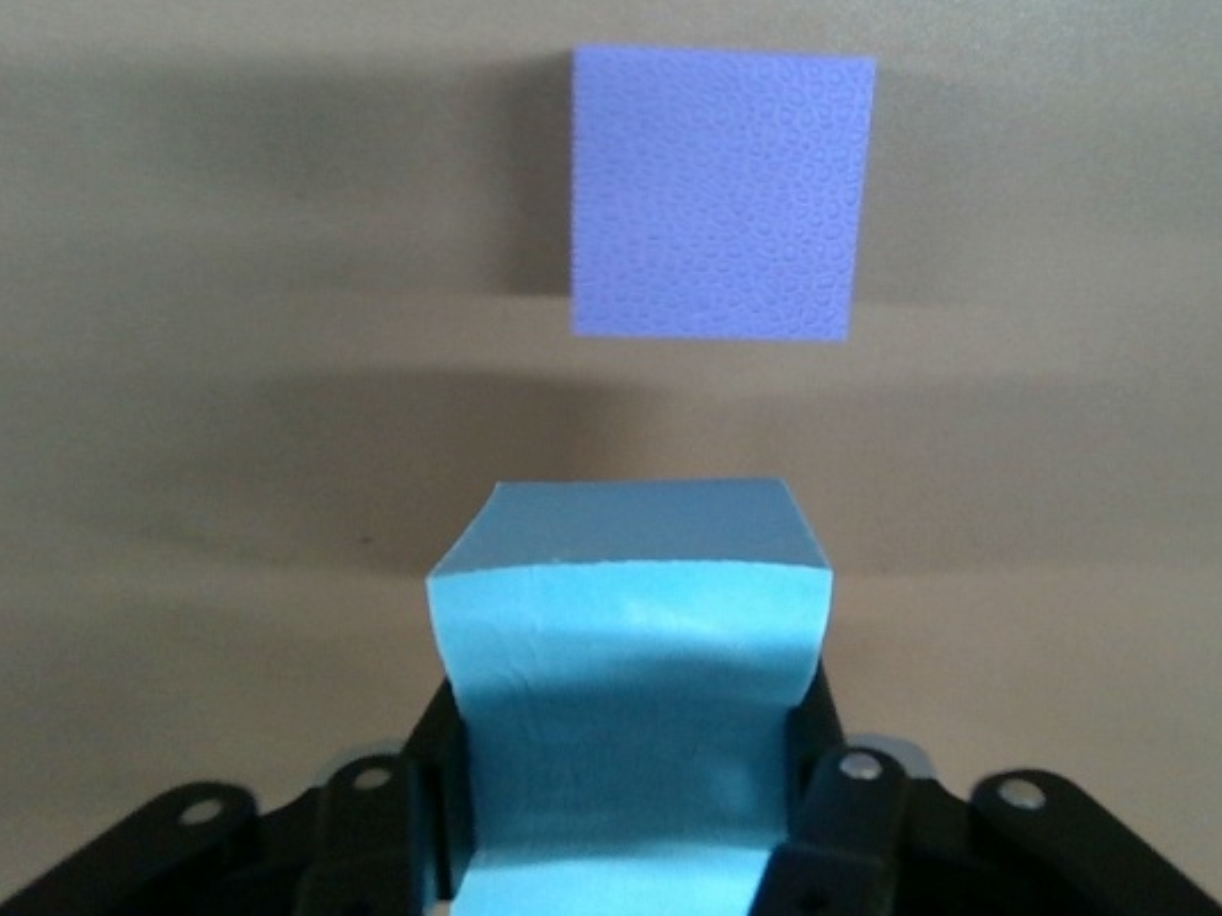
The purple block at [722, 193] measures 5.9 centimetres across.
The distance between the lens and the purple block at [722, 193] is 17.7 centimetres.
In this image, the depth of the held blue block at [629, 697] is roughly 13.2 centimetres.
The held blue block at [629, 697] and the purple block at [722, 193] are 9.7 centimetres apart.
